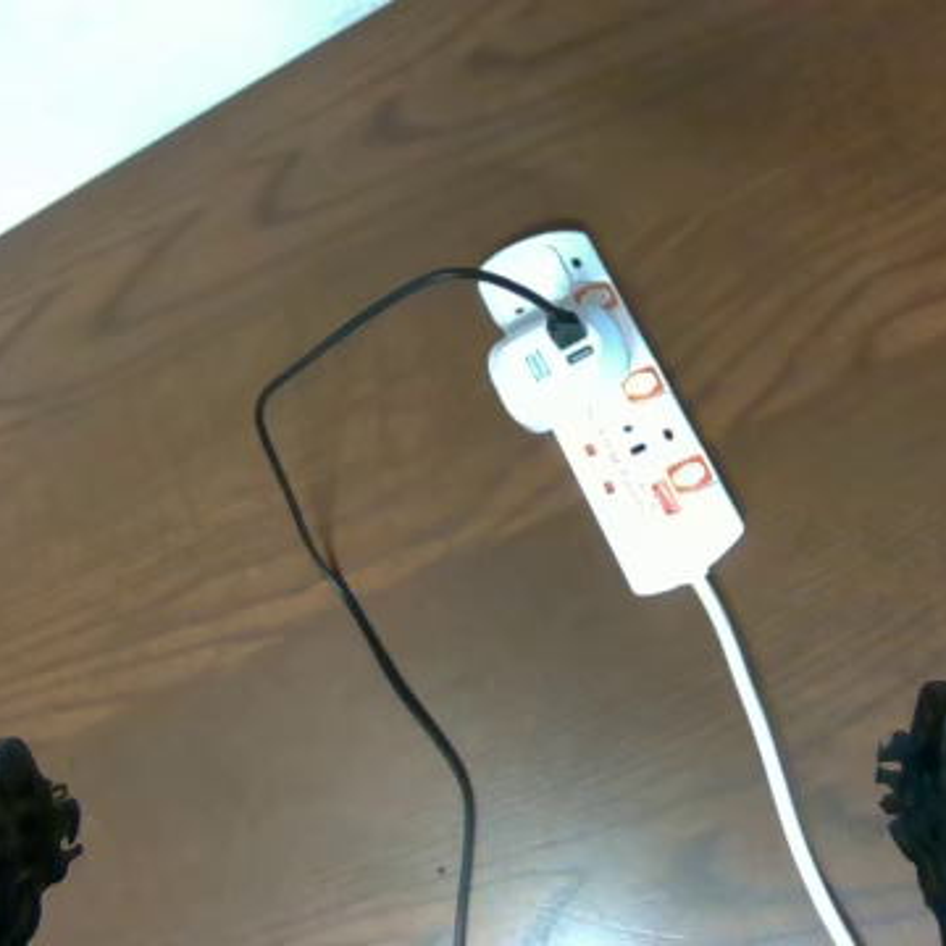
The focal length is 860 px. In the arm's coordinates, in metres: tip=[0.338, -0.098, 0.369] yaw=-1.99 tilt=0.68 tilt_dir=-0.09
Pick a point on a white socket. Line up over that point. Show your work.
White socket: at (631, 432)
Going straight down, the gripper lands at: (627, 675)
Error right in the image ≈ 0.008 m
Error up in the image ≈ 0.126 m
Image right, in the arm's axes = (cos(yaw), sin(yaw)) = (cos(-1.99), sin(-1.99)) = (-0.407, -0.913)
Image up, in the arm's axes = (-sin(yaw), cos(yaw)) = (0.913, -0.407)
Move = error right · image right + error up · image up = 0.008 · (-0.407, -0.913) + 0.126 · (0.913, -0.407) = (0.112, -0.059) m
New position = tip + move = (0.338, -0.098) + (0.112, -0.059) = (0.450, -0.157) m
Distance to move = √(0.112² + (-0.059)²) = 0.127 m
Lined up already (within 0.02 m)? 0.127 ≥ 0.02, so no
